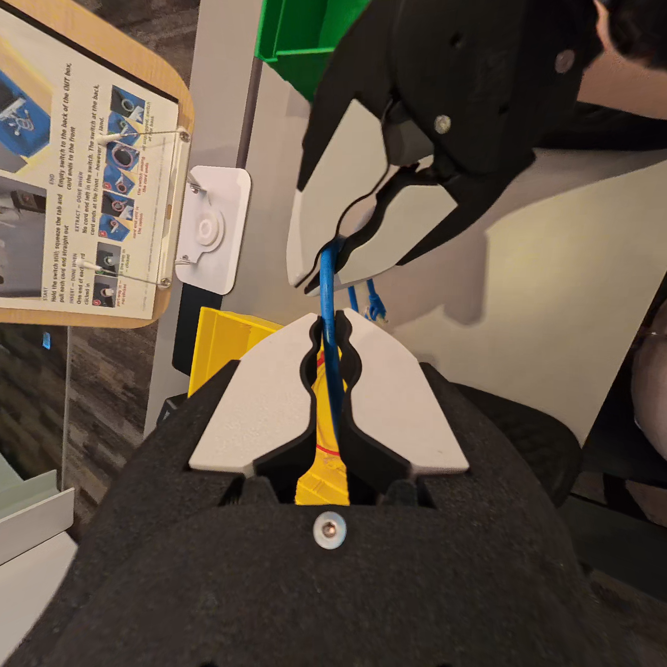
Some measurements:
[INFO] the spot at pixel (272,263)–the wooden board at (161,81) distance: 0.258 m
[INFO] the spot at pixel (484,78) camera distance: 0.101 m
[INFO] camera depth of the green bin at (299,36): 0.387 m
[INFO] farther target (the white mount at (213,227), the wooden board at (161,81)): the white mount
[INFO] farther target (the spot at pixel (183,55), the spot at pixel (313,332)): the spot at pixel (183,55)
